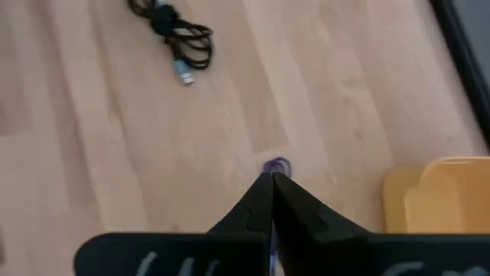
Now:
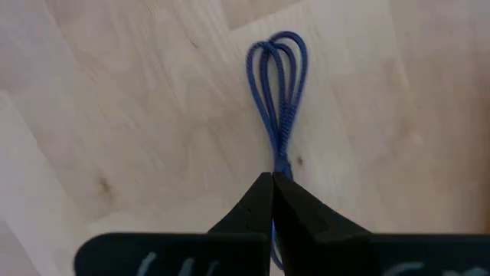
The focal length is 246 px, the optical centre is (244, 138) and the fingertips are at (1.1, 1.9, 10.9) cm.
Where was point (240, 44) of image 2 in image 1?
[259, 160]
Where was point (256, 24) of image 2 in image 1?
[267, 152]
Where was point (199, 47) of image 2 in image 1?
[238, 159]
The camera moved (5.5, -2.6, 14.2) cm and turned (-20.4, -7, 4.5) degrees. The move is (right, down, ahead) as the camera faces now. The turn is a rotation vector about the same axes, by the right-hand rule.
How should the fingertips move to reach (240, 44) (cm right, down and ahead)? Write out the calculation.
Same point in image 1: (259, 160)
Lens distortion: small
Without the rotation = (259, 160) rotated by (20.4, 7, -4.5) degrees = (289, 68)
Shift in x = 289 − 240 = 49 px
Pixels from centre = 289 − 244 = 45 px
Depth = (focal length × move right − pixels from centre × move ahead) ÷ shift = (246 × 5.5 − 45 × 14.2) ÷ 49 = (1353 − 639) ÷ 49 = 714 ÷ 49 = 14.6 cm
Right of the camera = (x − centre x) × depth ÷ focal length = (240 − 244) × 14.6 ÷ 246 = -0.2 cm
Down from the camera = (y − centre y) × depth ÷ focal length = (44 − 138) × 14.6 ÷ 246 = -5.6 cm
Offset = (right, down, depth) − fingertips = (-0.2, -5.6, 14.6) − (1.1, 1.9, 10.9) = (-1.3, -7.5, 3.7) cm
Would closing now pinch that exact spot? no
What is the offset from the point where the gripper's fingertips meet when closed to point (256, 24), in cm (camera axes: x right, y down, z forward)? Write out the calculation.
Same point in image 1: (267, 152)
Lens distortion: small
Without the rotation = (267, 152) rotated by (20.4, 7, -4.5) degrees = (297, 58)
Shift in x = 297 − 256 = 41 px
Pixels from centre = 297 − 244 = 53 px
Depth = (focal length × move right − pixels from centre × move ahead) ÷ shift = (246 × 5.5 − 53 × 14.2) ÷ 41 = (1353 − 752.6) ÷ 41 = 600.4 ÷ 41 = 14.6 cm
Right of the camera = (x − centre x) × depth ÷ focal length = (256 − 244) × 14.6 ÷ 246 = 0.7 cm
Down from the camera = (y − centre y) × depth ÷ focal length = (24 − 138) × 14.6 ÷ 246 = -6.8 cm
Offset = (right, down, depth) − fingertips = (0.7, -6.8, 14.6) − (1.1, 1.9, 10.9) = (-0.4, -8.7, 3.7) cm
Would closing now pinch that exact spot? no
